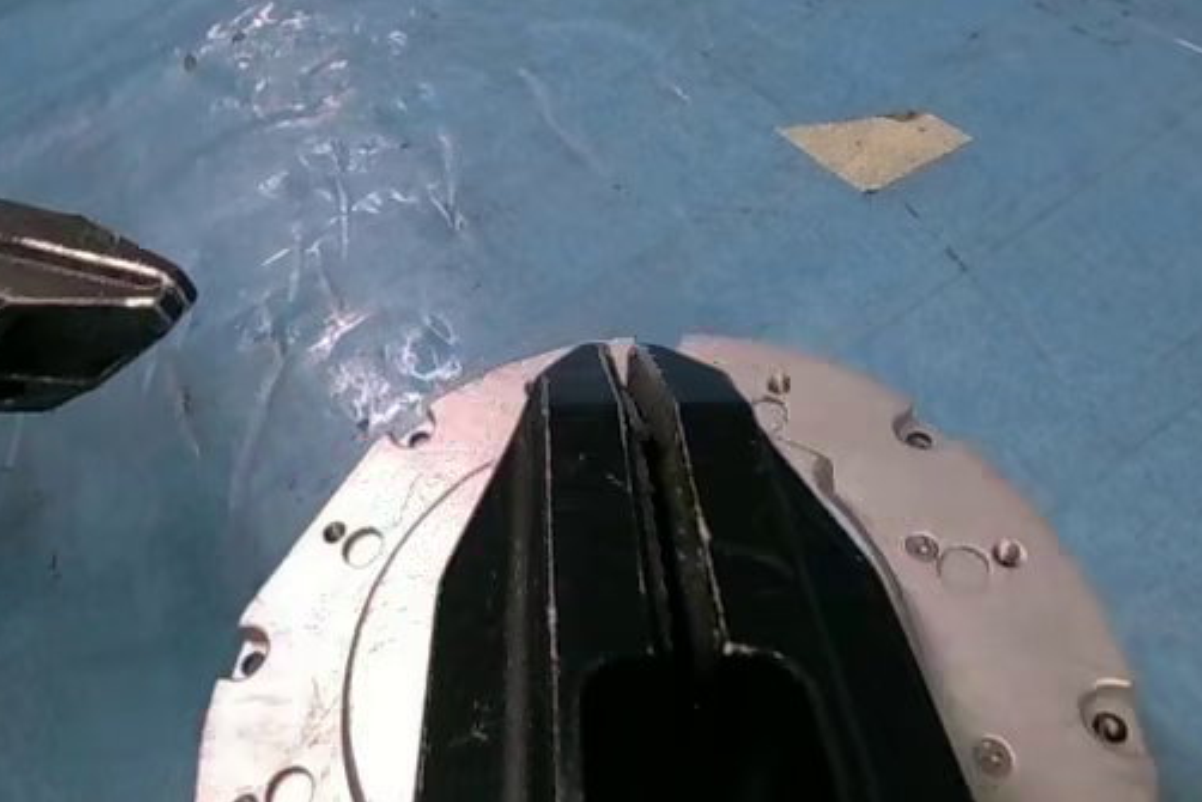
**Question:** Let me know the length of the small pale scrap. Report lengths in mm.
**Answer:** 29 mm

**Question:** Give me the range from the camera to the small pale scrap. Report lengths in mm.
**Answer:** 190 mm

